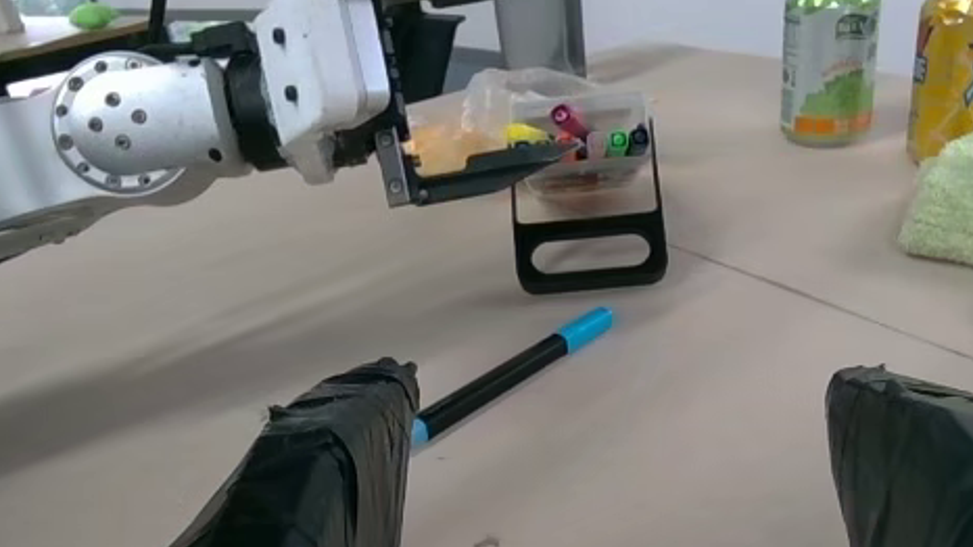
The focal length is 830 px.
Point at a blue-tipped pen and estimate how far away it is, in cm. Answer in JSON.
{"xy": [575, 335], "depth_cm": 36.8}
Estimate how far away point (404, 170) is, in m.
0.318
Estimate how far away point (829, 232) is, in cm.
44.8
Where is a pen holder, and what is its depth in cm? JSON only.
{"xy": [589, 197], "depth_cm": 42.0}
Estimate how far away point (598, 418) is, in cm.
32.4
